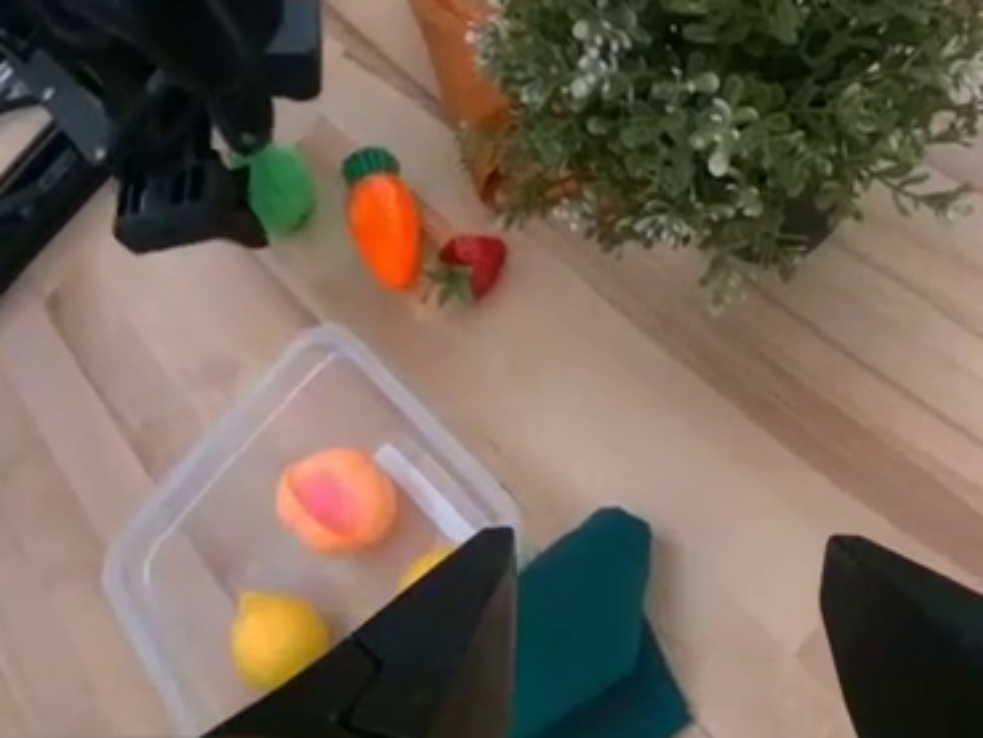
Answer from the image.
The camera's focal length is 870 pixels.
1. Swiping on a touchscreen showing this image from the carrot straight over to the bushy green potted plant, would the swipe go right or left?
right
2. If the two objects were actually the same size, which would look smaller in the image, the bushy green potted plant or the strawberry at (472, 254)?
the strawberry
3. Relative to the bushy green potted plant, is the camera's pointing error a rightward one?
no
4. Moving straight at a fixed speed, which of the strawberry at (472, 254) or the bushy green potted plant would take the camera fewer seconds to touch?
the bushy green potted plant
